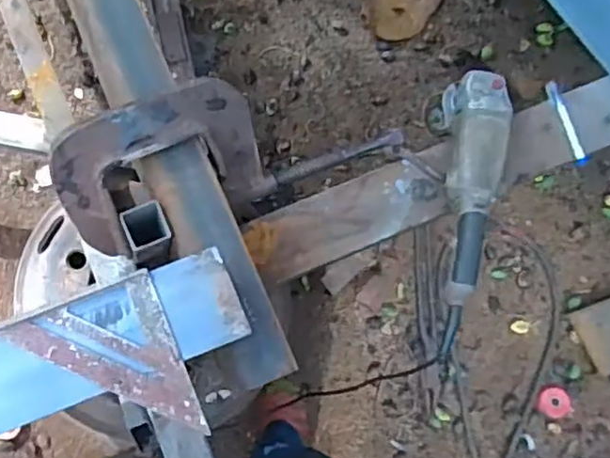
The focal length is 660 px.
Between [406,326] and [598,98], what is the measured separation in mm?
578

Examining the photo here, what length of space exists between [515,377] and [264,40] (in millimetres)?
896

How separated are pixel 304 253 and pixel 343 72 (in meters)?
0.72

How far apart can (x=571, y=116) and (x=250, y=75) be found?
67.6 centimetres

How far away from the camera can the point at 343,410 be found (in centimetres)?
141.8

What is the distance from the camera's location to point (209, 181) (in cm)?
81.0

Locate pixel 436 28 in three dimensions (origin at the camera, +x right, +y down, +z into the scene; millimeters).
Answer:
(290, -468, 1640)

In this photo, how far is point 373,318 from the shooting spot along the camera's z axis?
1.46m

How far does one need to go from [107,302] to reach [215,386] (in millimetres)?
474

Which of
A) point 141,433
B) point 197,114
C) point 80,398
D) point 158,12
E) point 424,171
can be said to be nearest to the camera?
point 80,398

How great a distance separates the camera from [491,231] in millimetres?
1554

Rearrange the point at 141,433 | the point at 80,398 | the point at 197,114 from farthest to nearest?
the point at 141,433, the point at 197,114, the point at 80,398

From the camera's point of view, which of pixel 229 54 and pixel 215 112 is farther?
pixel 229 54

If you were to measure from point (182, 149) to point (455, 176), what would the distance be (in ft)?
1.30

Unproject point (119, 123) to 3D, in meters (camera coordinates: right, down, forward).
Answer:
(-0.217, -0.124, 0.750)

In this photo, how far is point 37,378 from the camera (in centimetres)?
64.6

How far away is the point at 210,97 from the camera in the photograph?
0.78 m

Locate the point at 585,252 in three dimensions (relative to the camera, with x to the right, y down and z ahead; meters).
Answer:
(0.572, 0.047, 1.585)

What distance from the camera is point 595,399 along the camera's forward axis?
60.01 inches

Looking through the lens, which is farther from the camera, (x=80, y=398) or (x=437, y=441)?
(x=437, y=441)

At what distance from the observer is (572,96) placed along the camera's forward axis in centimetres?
112.0

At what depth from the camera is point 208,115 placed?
2.616 ft

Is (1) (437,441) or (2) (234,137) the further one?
(1) (437,441)
